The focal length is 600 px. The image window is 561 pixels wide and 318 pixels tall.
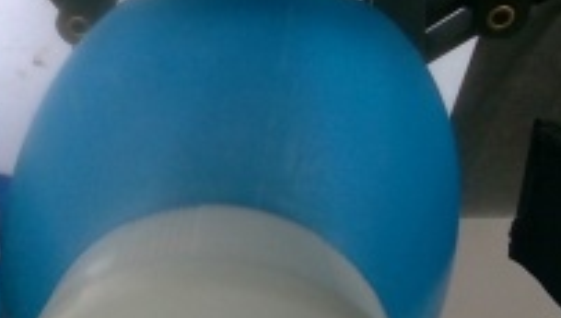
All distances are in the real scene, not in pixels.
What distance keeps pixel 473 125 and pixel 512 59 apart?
0.06 metres

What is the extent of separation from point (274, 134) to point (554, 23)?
47.2 cm

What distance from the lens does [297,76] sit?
0.08 m

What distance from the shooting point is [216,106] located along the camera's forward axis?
7.9cm

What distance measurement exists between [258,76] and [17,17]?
0.32m

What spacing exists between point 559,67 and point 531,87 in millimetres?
25

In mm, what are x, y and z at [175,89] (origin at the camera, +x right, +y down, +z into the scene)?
(-14, -9, 79)

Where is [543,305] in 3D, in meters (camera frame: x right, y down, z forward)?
(0.521, 0.291, 1.335)

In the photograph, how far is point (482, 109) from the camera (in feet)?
1.62

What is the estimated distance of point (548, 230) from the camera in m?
0.10

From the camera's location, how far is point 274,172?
0.252 ft

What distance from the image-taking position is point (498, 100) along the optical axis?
493mm

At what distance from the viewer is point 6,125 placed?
0.36 m

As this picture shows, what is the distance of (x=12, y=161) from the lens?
0.37 metres

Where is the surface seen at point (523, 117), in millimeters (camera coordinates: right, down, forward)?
(184, -33, 492)

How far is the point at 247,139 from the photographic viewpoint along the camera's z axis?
0.08m
